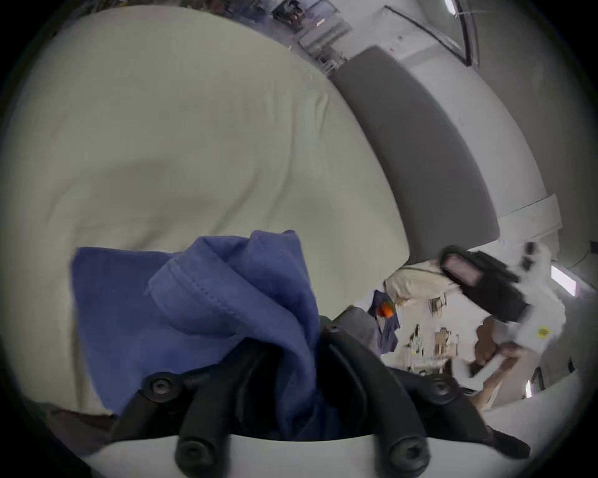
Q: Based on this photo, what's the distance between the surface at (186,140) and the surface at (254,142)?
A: About 4.7 inches.
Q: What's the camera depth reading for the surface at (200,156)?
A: About 7.8 inches.
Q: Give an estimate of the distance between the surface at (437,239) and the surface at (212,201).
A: About 35.4 inches.
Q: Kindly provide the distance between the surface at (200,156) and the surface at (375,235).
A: About 19.2 inches.
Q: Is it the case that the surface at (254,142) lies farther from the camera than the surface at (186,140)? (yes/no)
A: Yes.
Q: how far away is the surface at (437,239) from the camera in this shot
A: About 26.6 inches.
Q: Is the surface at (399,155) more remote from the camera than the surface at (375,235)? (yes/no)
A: Yes.
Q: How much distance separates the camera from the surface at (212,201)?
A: About 7.8 inches.
